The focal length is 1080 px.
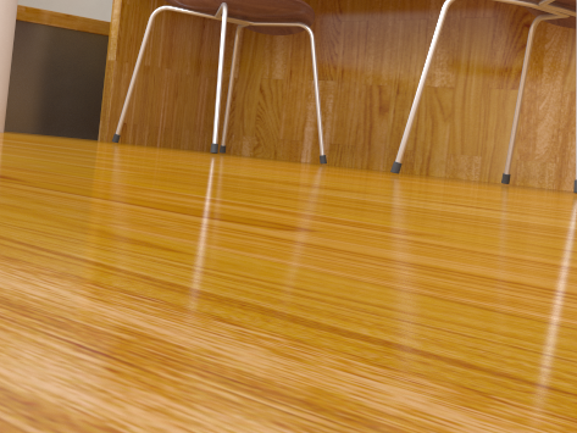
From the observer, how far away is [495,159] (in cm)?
289

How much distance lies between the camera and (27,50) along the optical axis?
3497 mm

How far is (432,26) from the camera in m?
3.06

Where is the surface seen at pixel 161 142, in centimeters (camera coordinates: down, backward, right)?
(-25, -360, -42)

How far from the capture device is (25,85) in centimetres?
351

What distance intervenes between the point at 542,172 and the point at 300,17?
29.1 inches

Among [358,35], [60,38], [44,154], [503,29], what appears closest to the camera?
[44,154]

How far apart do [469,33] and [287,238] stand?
280 centimetres

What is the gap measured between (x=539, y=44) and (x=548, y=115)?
0.19 m

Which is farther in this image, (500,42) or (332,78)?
(332,78)

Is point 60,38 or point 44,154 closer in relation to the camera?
point 44,154

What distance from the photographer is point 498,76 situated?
289 cm

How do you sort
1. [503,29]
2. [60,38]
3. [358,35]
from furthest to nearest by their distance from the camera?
[60,38] → [358,35] → [503,29]

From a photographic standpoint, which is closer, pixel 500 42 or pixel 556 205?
pixel 556 205

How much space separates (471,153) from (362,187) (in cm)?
214

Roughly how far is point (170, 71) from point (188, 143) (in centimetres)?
26

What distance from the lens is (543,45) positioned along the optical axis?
9.15 ft

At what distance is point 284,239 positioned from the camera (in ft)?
0.85

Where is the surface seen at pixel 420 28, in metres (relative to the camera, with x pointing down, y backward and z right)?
(-0.54, -3.10, 0.38)

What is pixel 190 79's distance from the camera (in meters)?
3.65

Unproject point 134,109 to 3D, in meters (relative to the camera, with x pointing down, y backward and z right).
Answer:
(-0.35, -3.51, -0.50)

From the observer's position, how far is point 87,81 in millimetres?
3664

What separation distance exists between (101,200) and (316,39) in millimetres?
3123
